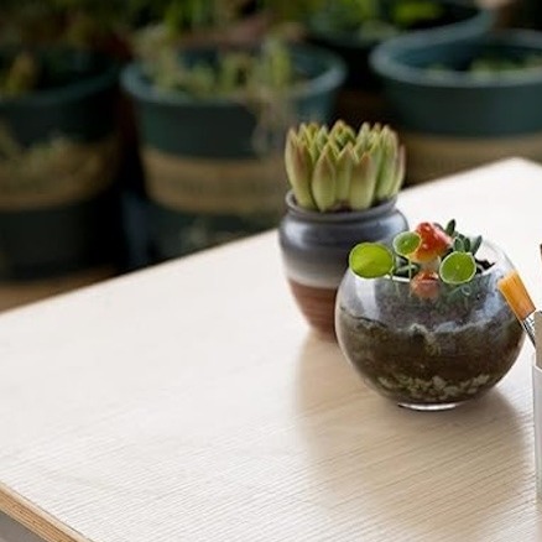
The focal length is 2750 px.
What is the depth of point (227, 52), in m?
2.870
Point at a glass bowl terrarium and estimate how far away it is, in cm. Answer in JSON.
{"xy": [427, 317], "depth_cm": 173.8}
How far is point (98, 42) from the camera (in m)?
3.035
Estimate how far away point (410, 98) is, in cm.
275.2
